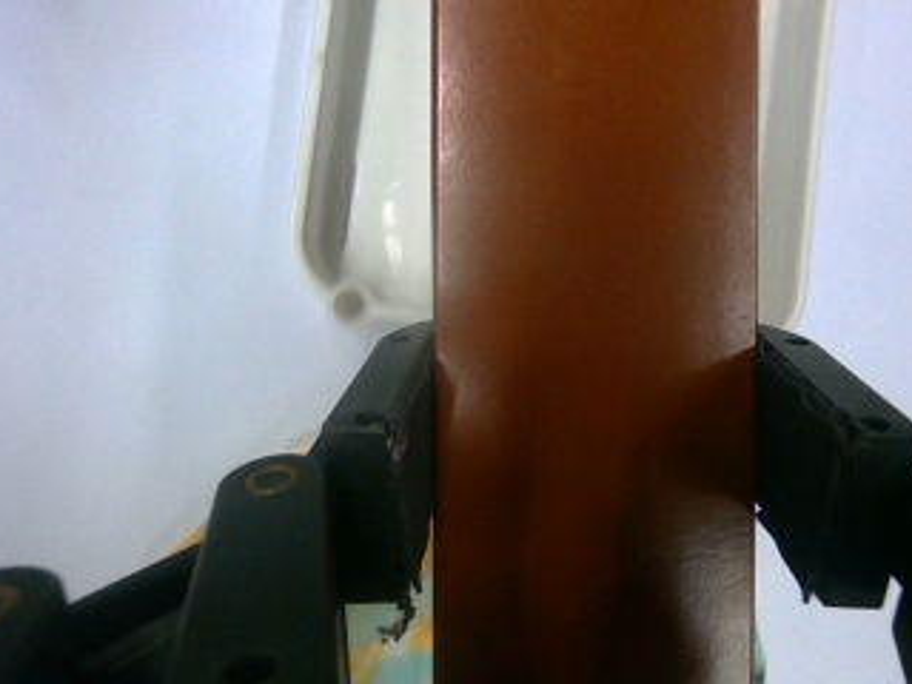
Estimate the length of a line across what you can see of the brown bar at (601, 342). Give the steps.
Real size ≈ 4.4 cm
Edges: (437, 342), (750, 342)
Size in the image = 750 - 437 = 313 px
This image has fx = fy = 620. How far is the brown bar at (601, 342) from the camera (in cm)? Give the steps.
Distance from the camera = focal length * real size / size in the image = 620 * 4.4 / 313 = 8.7 cm
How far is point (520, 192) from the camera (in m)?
0.09
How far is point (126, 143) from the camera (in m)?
0.23
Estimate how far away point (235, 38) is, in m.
0.24
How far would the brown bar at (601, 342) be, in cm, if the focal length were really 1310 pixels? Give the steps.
Distance from the camera = focal length * real size / size in the image = 1310 * 4.4 / 313 = 18.4 cm
